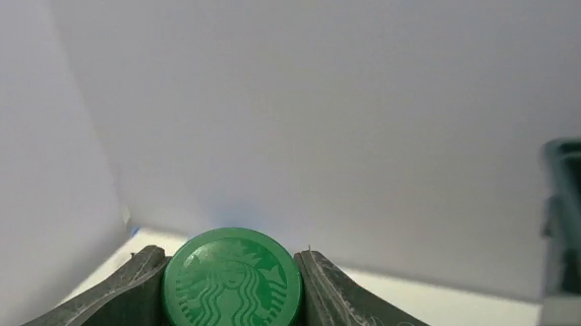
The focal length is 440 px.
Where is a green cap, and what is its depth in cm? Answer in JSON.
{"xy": [232, 284], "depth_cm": 11.9}
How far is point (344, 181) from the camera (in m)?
0.747
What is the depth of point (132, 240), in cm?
102.8
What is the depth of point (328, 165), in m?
0.745
